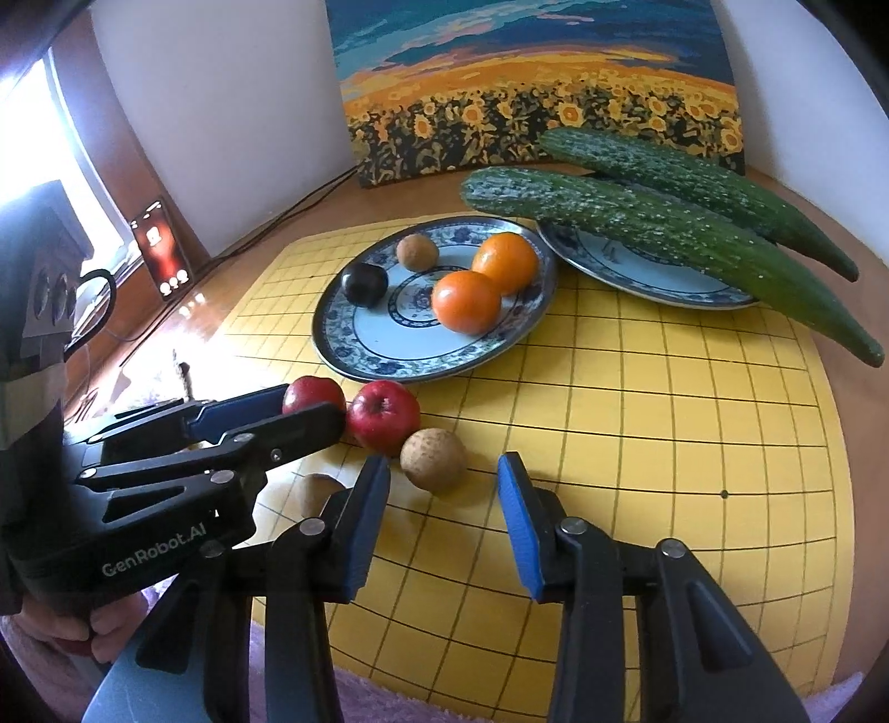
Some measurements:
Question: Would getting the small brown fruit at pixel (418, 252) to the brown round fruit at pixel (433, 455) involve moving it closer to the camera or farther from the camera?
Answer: closer

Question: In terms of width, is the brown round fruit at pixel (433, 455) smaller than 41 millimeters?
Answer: yes

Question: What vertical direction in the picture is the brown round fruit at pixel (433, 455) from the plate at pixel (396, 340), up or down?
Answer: down

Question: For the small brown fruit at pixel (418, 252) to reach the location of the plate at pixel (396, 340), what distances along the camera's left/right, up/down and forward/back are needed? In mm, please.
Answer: left by 10 millimeters, then down by 57 millimeters, then back by 19 millimeters

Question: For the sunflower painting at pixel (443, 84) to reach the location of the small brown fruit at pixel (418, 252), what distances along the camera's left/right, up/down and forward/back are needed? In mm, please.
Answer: left by 14 millimeters, then down by 257 millimeters, then back by 87 millimeters

